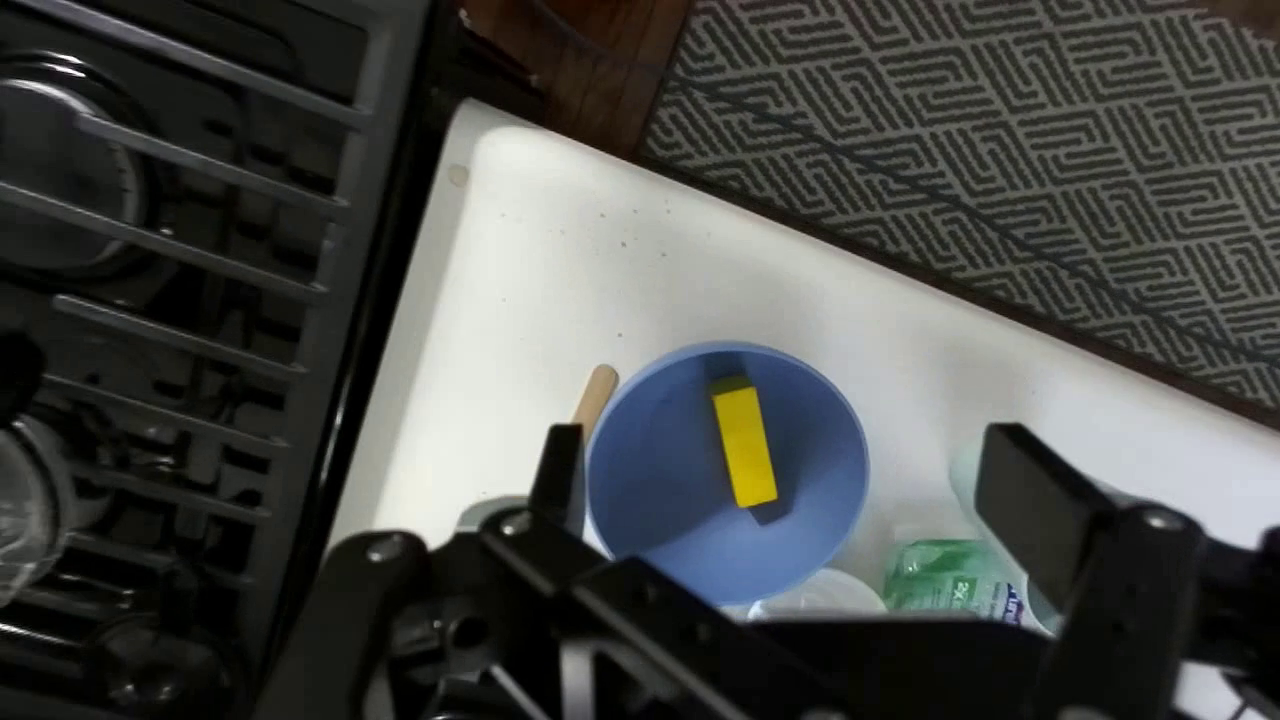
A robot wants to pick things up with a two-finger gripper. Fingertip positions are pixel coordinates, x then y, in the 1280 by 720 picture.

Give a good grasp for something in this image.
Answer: [[706, 449], [777, 432]]

